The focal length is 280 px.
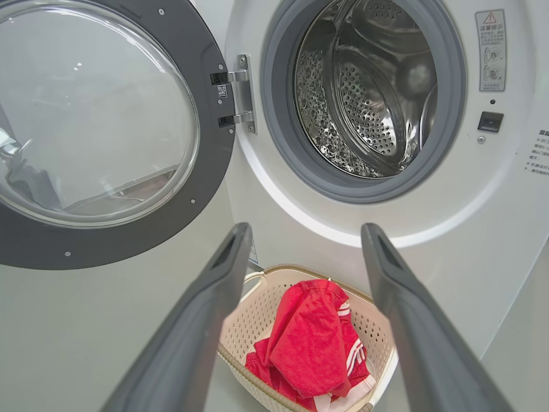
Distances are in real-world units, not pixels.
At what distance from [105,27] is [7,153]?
0.186m

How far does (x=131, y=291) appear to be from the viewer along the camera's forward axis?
0.762 metres

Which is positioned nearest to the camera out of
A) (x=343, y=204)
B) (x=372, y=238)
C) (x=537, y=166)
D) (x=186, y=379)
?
(x=186, y=379)

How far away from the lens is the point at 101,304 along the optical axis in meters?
0.729

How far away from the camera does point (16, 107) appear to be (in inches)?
12.92

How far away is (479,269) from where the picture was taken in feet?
1.169

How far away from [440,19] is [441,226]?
253 millimetres

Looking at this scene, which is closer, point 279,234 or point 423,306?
point 423,306

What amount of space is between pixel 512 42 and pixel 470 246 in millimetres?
238

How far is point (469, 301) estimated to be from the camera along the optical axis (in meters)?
0.385

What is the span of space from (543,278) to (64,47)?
3.552 ft

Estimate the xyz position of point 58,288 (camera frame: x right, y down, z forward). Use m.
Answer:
(-0.604, 0.231, 0.791)

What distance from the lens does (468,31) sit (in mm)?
292

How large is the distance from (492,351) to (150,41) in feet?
2.687

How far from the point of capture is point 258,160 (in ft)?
1.937

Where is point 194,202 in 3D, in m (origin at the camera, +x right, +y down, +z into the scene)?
(-0.147, -0.006, 0.532)

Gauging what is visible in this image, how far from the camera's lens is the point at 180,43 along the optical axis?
1.464 ft

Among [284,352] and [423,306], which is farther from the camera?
[284,352]

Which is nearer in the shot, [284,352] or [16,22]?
[16,22]

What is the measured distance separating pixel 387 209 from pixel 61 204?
45.3cm

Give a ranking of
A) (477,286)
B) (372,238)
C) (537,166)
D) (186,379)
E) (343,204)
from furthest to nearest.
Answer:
(343,204) → (477,286) → (537,166) → (372,238) → (186,379)

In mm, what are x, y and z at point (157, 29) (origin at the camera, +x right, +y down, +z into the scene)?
(-164, -249, 419)

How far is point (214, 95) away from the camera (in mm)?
502
